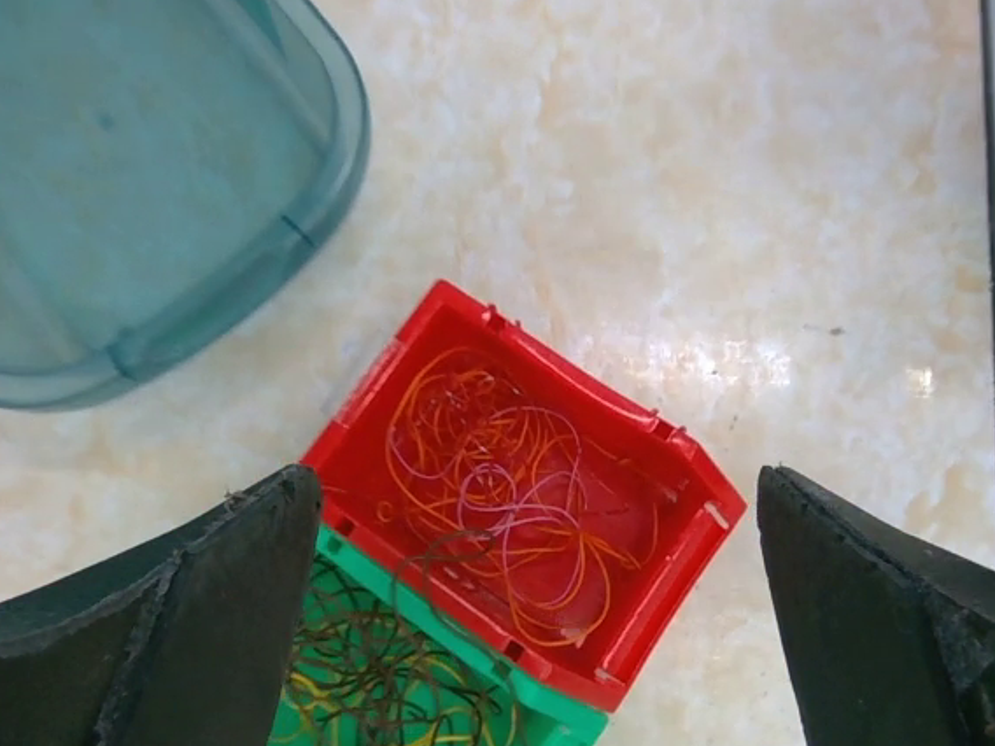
Q1. If the photo were mistakenly rotated 180 degrees and then flipped left-to-right, which side of centre would the red plastic bin at pixel (670, 505) be on, left or right?
A1. right

Q2. Would the red plastic bin at pixel (670, 505) mostly fit inside a crop of the image's left half?
A2. no

